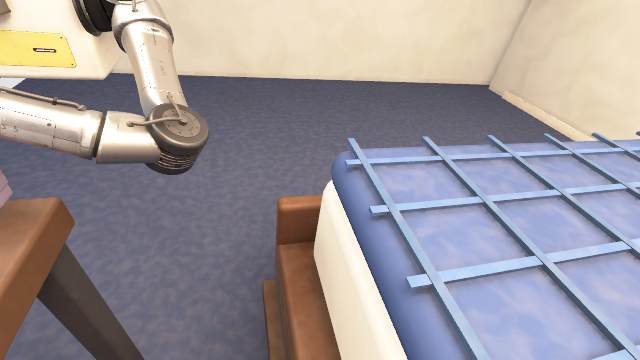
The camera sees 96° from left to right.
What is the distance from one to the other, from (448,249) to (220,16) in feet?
10.415

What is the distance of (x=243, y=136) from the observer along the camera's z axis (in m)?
2.287

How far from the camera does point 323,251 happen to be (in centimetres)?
78.3

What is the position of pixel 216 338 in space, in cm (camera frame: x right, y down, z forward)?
(-40.5, 62.0, 112.4)

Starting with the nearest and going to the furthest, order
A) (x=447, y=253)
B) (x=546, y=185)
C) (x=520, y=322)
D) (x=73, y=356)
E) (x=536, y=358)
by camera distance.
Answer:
(x=536, y=358) < (x=520, y=322) < (x=447, y=253) < (x=546, y=185) < (x=73, y=356)

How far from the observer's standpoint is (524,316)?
1.258ft

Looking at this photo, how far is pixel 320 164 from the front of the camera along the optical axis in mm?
2115

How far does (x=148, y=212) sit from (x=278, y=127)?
1237 mm

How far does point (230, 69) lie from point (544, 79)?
3542 mm

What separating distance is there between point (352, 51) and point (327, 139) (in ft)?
5.086

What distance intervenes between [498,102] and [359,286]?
3931 millimetres

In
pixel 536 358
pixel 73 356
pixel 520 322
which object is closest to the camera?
pixel 536 358

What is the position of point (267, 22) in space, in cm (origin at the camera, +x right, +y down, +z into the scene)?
(-54.3, -163.0, 297.2)

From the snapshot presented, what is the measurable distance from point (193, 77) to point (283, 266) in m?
2.840

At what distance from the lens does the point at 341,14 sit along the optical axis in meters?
3.091

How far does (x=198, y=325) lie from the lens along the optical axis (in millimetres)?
1153

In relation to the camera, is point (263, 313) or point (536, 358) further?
point (263, 313)

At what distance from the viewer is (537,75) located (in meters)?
3.335

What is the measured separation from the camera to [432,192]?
1.869 feet

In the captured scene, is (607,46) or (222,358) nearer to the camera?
(222,358)

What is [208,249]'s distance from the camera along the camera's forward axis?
143.4cm

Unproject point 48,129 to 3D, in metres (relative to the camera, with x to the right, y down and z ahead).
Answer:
(-0.366, -0.068, 0.388)

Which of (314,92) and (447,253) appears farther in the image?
(314,92)
